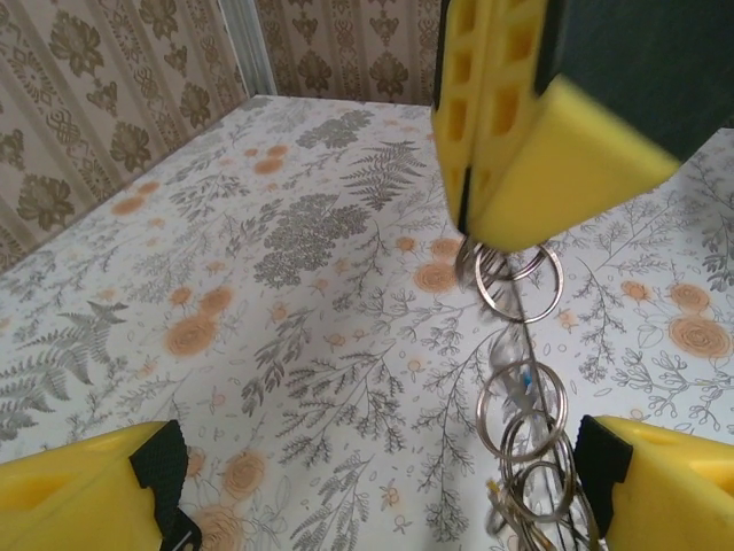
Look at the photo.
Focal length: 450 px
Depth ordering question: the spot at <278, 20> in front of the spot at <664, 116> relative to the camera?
No

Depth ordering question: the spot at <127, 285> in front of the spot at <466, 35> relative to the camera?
No

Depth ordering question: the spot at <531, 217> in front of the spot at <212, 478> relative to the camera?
Yes

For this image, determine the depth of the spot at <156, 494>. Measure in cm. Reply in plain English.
About 8.5 cm from the camera.

